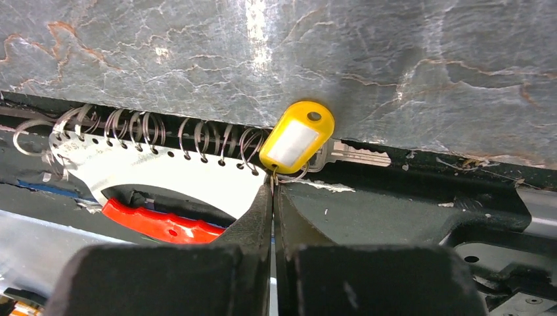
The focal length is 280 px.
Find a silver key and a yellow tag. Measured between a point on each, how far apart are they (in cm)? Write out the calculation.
Silver key: pixel (358, 155), depth ~ 14.2 cm
Yellow tag: pixel (297, 137), depth ~ 12.2 cm
Gap across the image ~ 3.3 cm
Depth gap = 14.2 - 12.2 = 2.0 cm
Total distance = sqrt(gap across the image**2 + depth gap**2) = sqrt(3.3**2 + 2.0**2) = 3.9 cm
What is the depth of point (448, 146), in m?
0.113
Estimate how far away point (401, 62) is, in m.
0.097
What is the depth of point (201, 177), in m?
0.165
